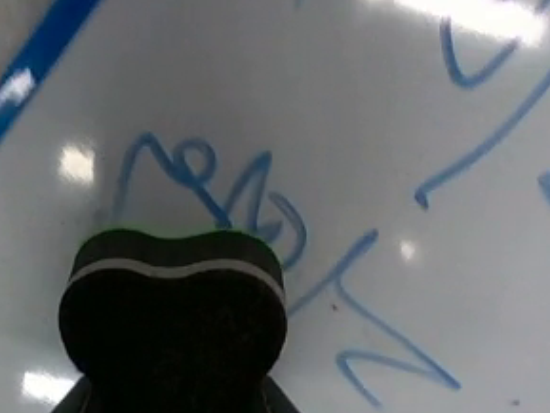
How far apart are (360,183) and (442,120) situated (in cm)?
1.9

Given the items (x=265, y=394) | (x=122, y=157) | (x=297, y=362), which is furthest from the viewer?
(x=297, y=362)

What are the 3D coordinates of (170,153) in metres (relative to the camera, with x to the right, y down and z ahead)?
(-0.021, -0.010, 0.148)

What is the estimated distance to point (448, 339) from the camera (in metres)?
0.166

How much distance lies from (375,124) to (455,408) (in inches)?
2.71

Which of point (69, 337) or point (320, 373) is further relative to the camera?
point (320, 373)

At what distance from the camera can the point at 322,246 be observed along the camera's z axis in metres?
0.159

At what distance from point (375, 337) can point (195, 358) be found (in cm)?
4.8

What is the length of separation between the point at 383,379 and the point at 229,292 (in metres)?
0.054

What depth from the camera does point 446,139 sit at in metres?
0.153

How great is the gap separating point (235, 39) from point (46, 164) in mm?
44

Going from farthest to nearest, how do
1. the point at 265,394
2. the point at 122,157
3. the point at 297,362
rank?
the point at 297,362 > the point at 122,157 > the point at 265,394

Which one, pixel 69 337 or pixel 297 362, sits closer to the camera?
pixel 69 337

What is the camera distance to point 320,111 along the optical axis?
0.149 m

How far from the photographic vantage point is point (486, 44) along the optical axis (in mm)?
144

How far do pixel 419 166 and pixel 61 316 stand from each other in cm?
7.7

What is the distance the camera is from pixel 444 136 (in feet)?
0.500

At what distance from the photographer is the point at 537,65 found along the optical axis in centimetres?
14.5

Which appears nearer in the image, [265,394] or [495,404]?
[265,394]

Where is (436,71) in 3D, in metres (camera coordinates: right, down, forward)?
(0.030, -0.025, 0.147)

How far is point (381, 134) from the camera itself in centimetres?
15.2

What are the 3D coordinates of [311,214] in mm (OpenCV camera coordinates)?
(7, 2, 156)

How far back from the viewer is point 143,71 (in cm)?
14.2
